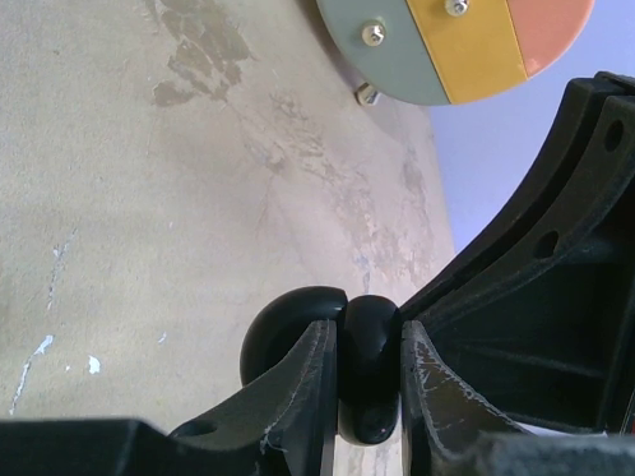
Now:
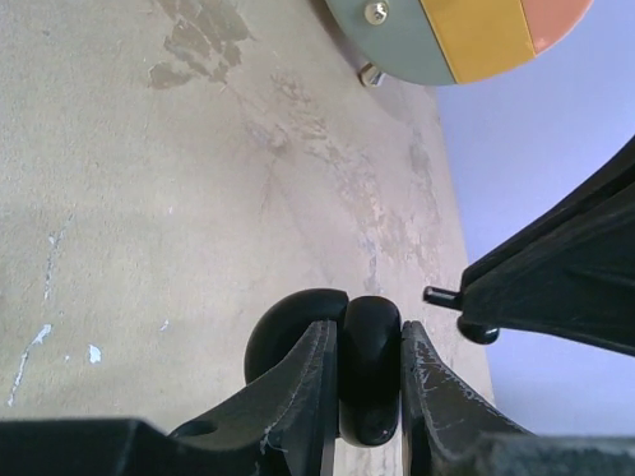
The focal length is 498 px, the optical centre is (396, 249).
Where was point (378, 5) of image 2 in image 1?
[375, 28]
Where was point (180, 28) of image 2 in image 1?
[184, 48]
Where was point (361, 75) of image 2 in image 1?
[357, 94]
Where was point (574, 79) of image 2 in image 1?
hidden
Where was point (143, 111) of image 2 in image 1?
[146, 128]
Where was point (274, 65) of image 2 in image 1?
[273, 84]
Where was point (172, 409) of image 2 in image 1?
[168, 419]
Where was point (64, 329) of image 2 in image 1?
[65, 340]
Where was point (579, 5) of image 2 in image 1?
[570, 32]
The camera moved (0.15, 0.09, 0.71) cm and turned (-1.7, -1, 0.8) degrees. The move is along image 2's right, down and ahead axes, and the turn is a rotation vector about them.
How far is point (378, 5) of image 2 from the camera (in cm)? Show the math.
Same point in image 1: (375, 28)
Lens distortion: small
Corrected for the turn = (375, 28) rotated by (1.7, 1, -0.8) degrees = (380, 10)
Shift in y = 10 - 5 = 5 px, too small to triangulate
Depth ≈ 42.7 cm
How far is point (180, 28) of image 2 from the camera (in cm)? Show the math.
Same point in image 1: (184, 48)
Lens distortion: small
Corrected for the turn = (184, 48) rotated by (1.7, 1, -0.8) degrees = (189, 35)
Shift in x = 189 - 180 = 9 px, too small to triangulate
Depth ≈ 28.5 cm
